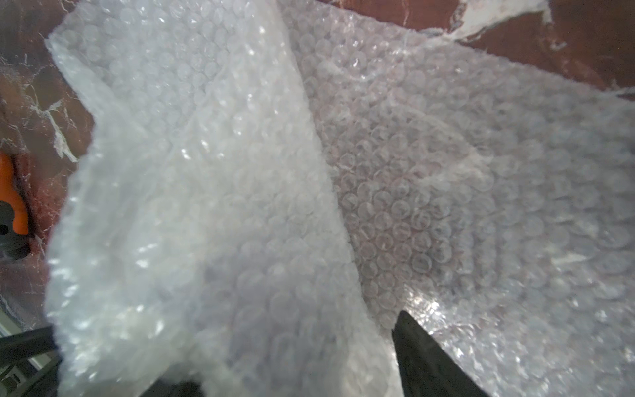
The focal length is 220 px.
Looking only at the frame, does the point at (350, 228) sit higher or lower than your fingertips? higher
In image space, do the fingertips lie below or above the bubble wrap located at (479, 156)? below
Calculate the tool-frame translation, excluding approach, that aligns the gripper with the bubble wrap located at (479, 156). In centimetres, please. right 7.9cm / up 5.6cm
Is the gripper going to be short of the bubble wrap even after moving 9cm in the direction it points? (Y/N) N
